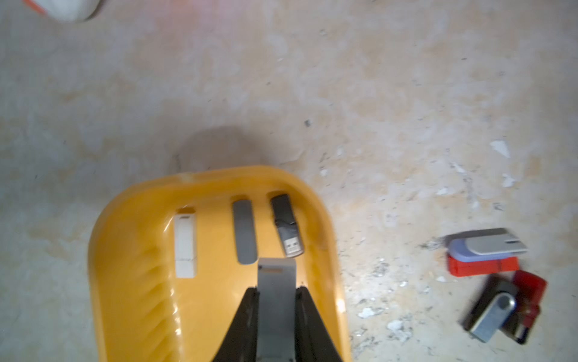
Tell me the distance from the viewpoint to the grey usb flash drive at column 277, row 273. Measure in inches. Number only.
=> 3.5
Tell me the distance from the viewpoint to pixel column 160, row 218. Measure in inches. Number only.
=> 7.7
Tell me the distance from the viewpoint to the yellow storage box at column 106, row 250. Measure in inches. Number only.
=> 5.9
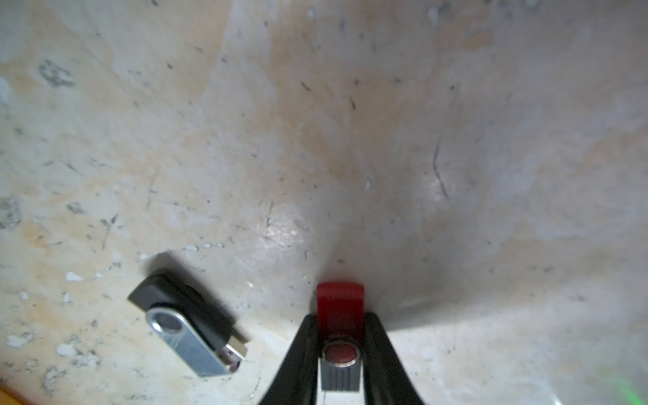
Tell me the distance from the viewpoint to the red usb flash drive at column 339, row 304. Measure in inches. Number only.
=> 3.2
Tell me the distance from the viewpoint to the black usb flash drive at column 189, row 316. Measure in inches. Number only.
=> 3.3
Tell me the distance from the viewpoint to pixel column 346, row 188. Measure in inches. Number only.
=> 2.7
